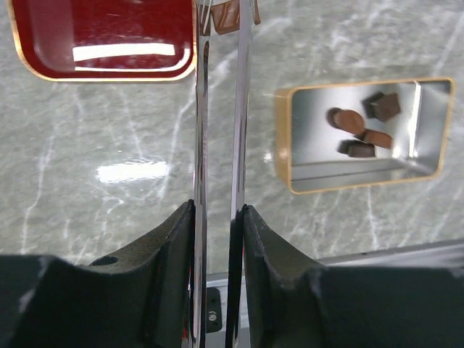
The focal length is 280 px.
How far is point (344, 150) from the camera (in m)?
0.36
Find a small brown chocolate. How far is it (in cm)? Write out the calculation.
Pixel: (380, 139)
Edges: (364, 135), (391, 142)
Span in pixels = √((391 − 364)² + (142 − 135)²) = 28 px
Physical span ≈ 3.5 cm
Distance from the camera = focal length × physical span ÷ span in pixels = 280 × 3.5 ÷ 28 = 35.0 cm
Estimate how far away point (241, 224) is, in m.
0.13
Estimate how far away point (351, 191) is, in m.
0.39
